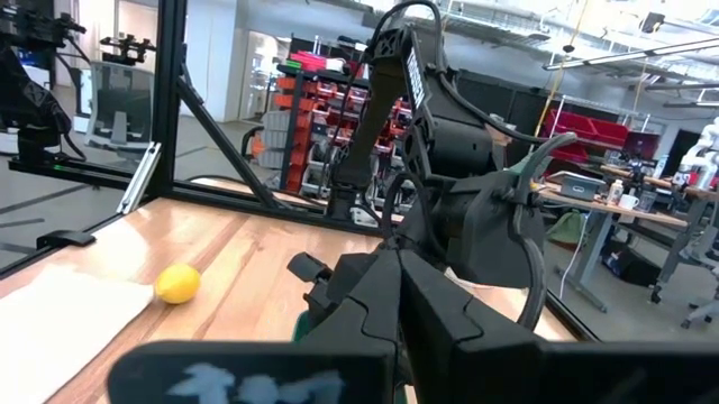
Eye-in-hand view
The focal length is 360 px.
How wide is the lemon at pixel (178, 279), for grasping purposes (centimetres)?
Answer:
About 4.0 centimetres.
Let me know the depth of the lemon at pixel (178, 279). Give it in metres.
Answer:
Its depth is about 0.376 metres.
